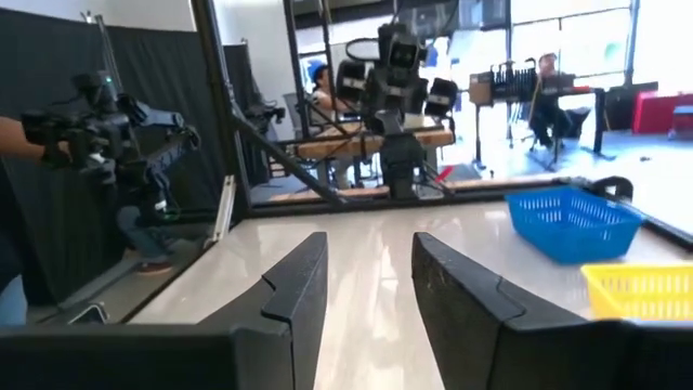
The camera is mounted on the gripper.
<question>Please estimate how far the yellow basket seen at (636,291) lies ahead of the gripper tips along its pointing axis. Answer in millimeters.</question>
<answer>Approx. 188mm.</answer>
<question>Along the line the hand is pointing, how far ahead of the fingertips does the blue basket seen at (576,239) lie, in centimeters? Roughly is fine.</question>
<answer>30cm or so.</answer>
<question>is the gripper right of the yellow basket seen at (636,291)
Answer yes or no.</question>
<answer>No.</answer>
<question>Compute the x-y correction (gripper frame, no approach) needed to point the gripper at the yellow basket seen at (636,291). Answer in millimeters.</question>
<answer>To line the gripper up with the yellow basket seen at (636,291) in its own frame, it should move 271mm to the right and 151mm down.</answer>
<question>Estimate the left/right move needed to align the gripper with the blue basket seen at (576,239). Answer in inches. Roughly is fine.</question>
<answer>For the blue basket seen at (576,239): 11in to the right.</answer>
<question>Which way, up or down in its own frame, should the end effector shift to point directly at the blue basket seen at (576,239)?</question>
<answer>In the tool frame, pointing straight at the blue basket seen at (576,239) requires the gripper to move down.</answer>
